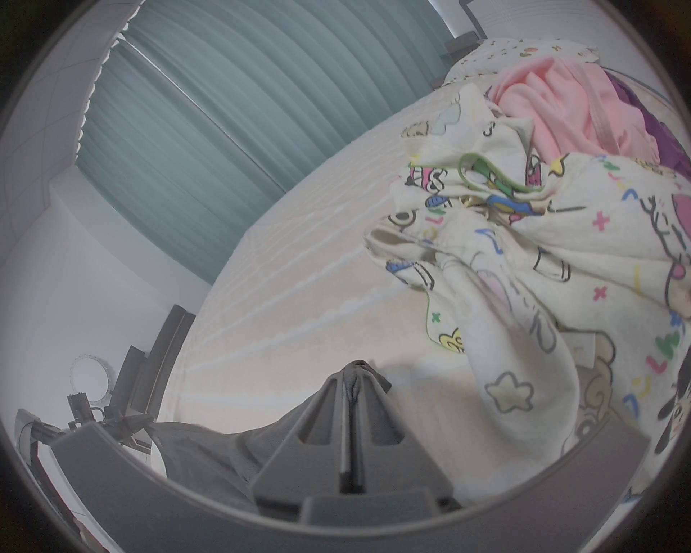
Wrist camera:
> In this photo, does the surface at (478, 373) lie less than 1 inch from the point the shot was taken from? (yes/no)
no
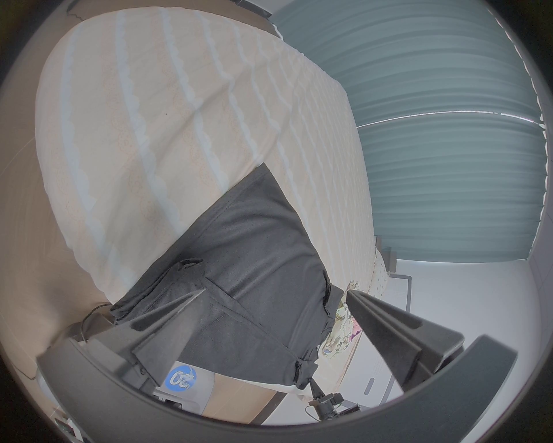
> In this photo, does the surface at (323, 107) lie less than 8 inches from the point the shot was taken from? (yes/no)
no
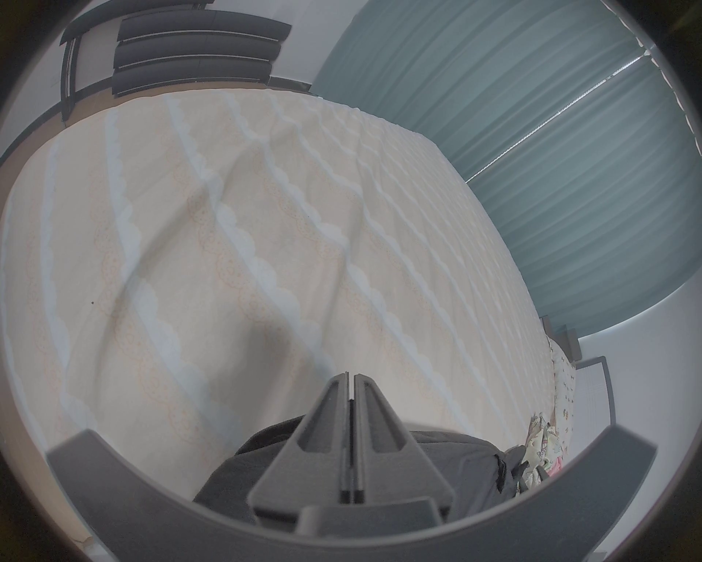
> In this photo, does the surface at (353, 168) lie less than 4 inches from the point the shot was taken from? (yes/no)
no
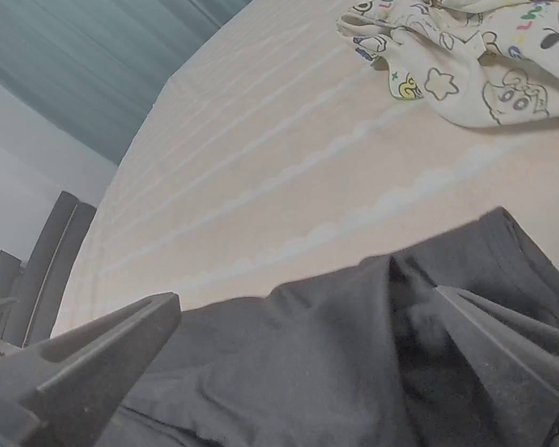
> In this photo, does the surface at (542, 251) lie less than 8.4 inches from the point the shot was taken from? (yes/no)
yes
